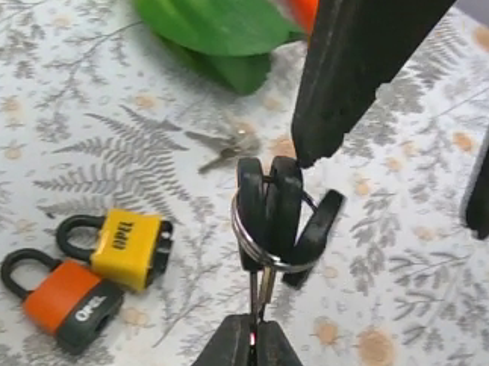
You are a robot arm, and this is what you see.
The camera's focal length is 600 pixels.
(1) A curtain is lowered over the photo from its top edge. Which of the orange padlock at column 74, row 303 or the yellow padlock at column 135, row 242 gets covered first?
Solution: The yellow padlock
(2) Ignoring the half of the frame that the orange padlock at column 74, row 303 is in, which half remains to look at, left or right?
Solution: Right
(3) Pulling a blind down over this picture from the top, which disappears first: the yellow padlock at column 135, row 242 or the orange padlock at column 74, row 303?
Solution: The yellow padlock
